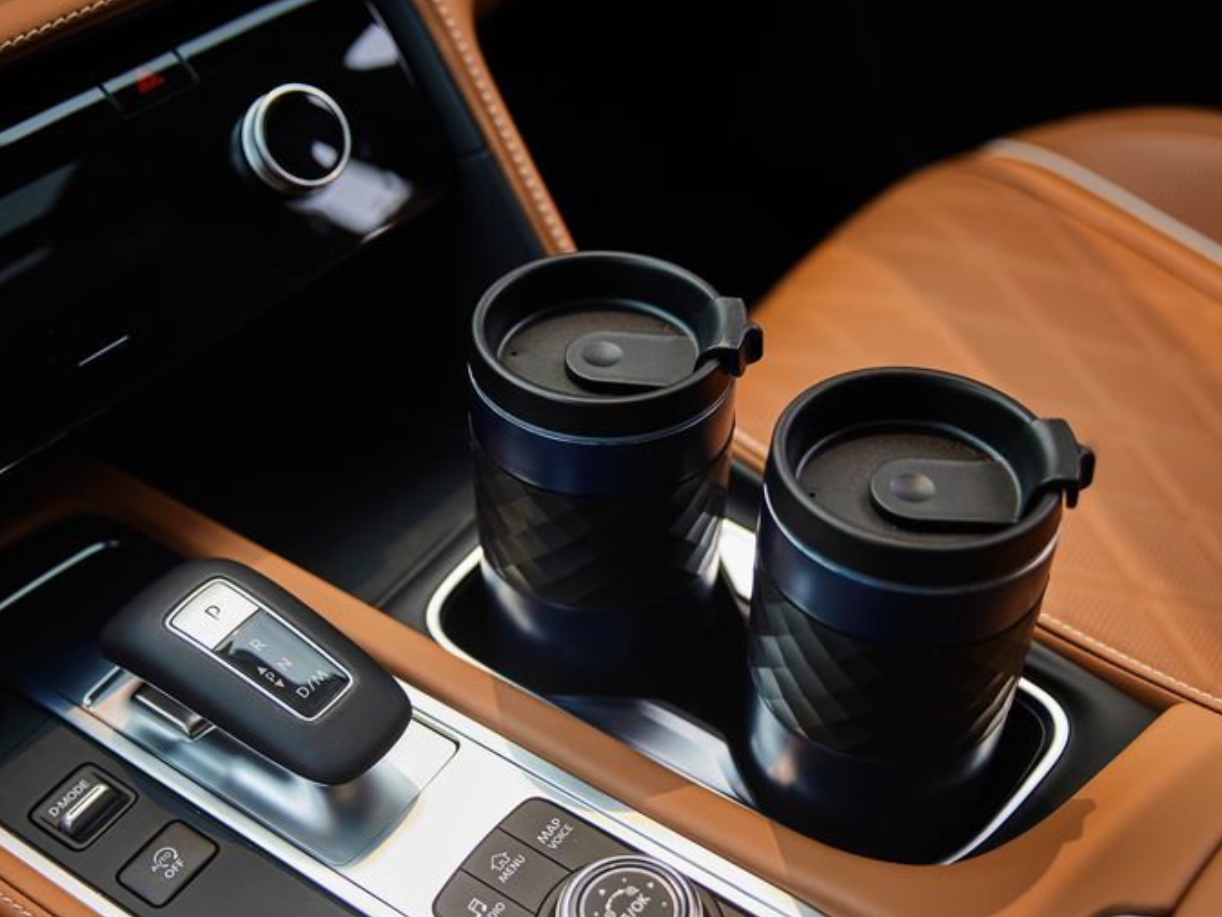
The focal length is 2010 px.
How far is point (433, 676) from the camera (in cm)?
62.8
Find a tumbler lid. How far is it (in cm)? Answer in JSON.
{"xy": [923, 476], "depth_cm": 53.1}
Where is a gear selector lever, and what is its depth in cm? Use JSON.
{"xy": [262, 670], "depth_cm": 59.0}
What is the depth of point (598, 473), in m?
0.562
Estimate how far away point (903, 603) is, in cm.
51.5
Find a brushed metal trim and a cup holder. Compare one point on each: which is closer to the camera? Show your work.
Brushed metal trim: at (469, 821), depth ≈ 59.0 cm
Cup holder: at (719, 705), depth ≈ 65.8 cm
Depths: 59.0 < 65.8
Closer: brushed metal trim
